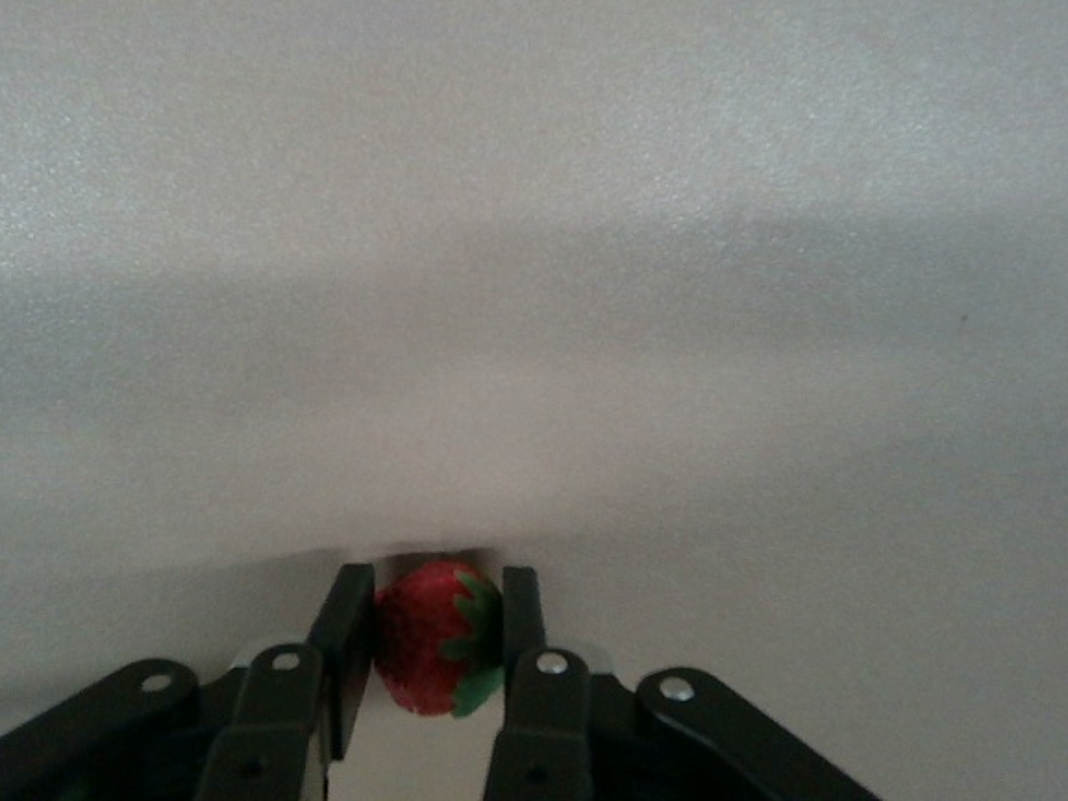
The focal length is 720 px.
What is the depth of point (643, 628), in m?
0.17
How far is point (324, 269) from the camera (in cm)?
15.3
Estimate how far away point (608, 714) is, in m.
0.11
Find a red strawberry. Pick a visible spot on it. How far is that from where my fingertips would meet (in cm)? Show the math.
Where the fingertips would meet: at (436, 636), depth: about 16.4 cm
Red strawberry: at (435, 657), depth: about 14.4 cm
Ahead = object depth - fingertip depth = 14.4 - 16.4 = -2.0 cm
Right of the fingertips: about 0.1 cm
Down from the fingertips: about -0.3 cm
Straight-line distance = sqrt(ahead^2 + right^2 + down^2) = sqrt((-2.0)^2 + 0.1^2 + (-0.3)^2) = 2.0 cm
